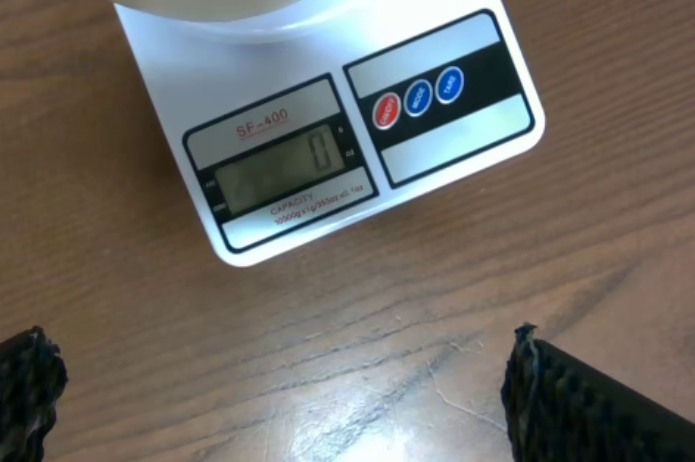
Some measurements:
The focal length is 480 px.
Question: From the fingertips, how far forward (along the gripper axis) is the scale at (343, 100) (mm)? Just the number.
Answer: 125

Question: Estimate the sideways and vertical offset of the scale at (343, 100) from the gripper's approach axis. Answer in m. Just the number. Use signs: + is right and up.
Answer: (0.024, 0.021)

